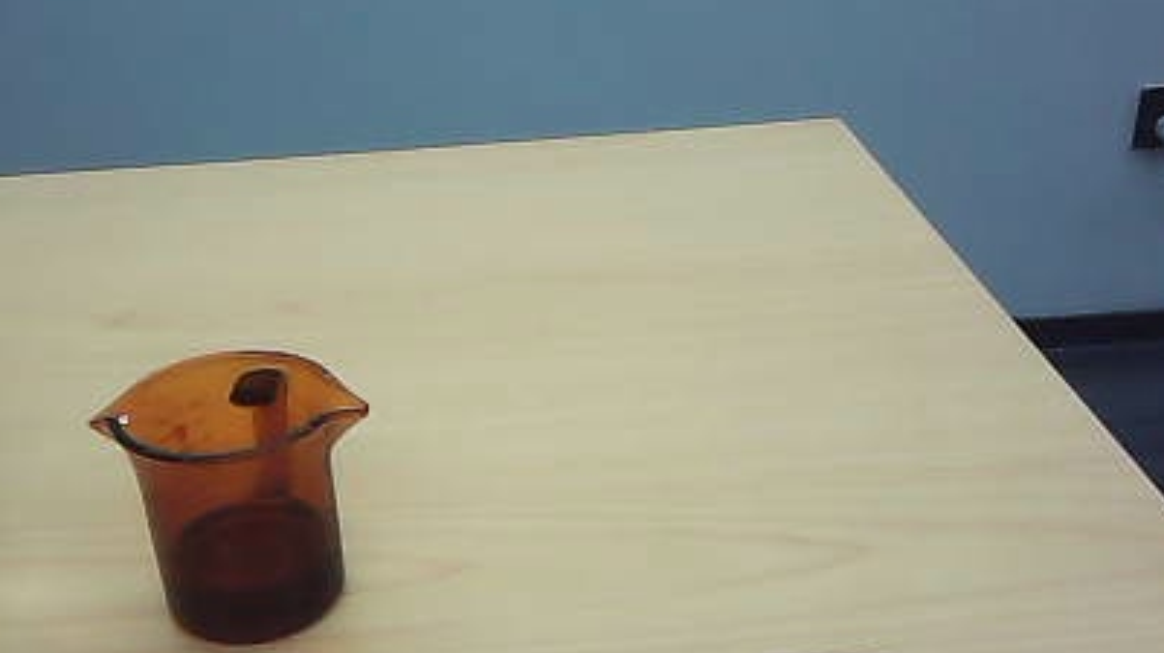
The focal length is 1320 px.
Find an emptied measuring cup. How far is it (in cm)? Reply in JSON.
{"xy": [251, 457], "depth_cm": 32.5}
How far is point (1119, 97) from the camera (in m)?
1.929
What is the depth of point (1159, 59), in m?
1.905
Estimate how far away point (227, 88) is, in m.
1.776
